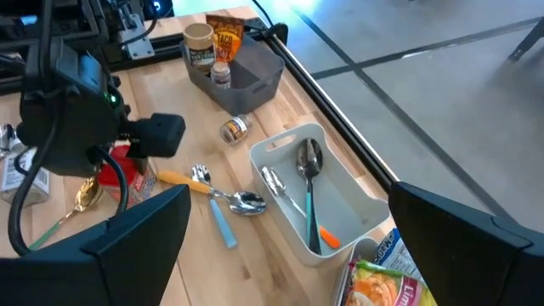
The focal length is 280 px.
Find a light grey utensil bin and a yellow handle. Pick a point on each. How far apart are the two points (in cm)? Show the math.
Light grey utensil bin: pixel (350, 213), depth ≈ 45.5 cm
Yellow handle: pixel (167, 177), depth ≈ 45.9 cm
Offset across the image ≈ 30.9 cm
Depth offset = 45.9 - 45.5 = 0.4 cm
Total distance = sqrt(offset across the image^2 + depth offset^2) = sqrt(30.9^2 + 0.4^2) = 30.9 cm
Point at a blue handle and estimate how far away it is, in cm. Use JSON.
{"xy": [231, 242], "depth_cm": 40.0}
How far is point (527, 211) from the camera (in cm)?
147.4
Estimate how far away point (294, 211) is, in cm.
45.0
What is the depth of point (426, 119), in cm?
182.8
